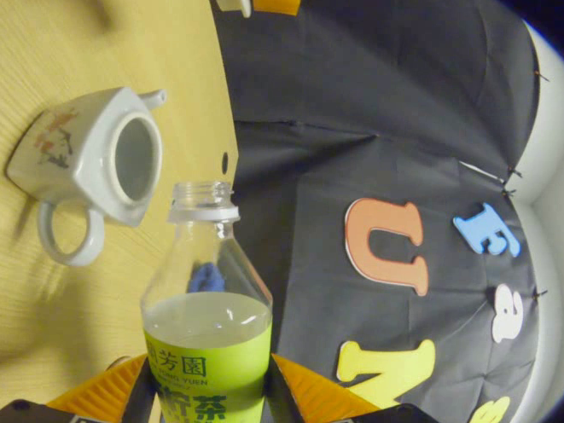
- Please tell me the depth of the open teapot at pixel <94, 155> as seen from the camera. (Unit: cm)
- I'd say 9.4 centimeters.
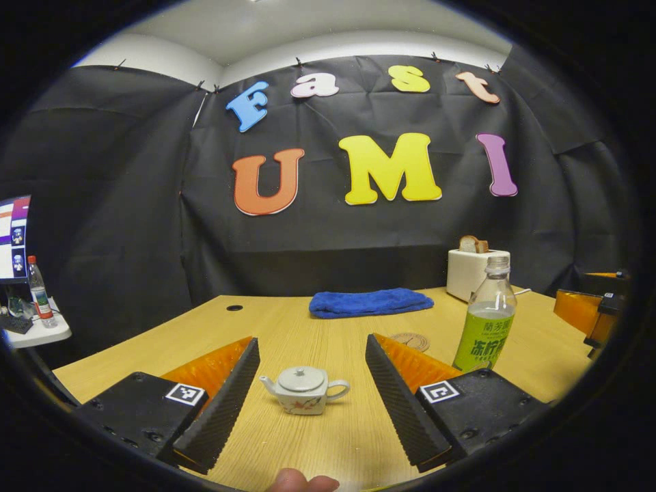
- Please tell me the depth of the teapot at pixel <303, 389> as seen from the camera. (Unit: cm)
- I'd say 17.1 centimeters.
